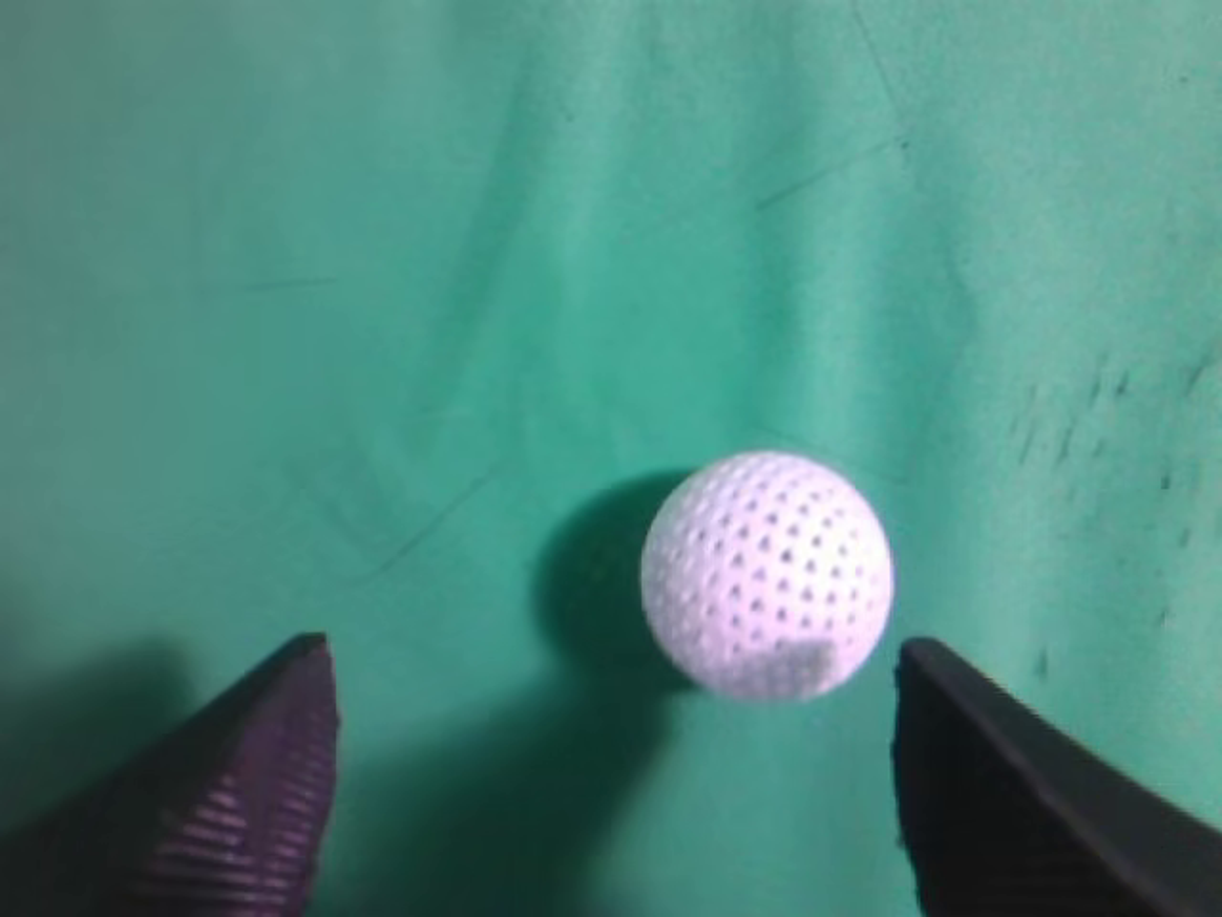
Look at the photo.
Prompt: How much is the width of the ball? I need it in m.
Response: Probably around 0.041 m.

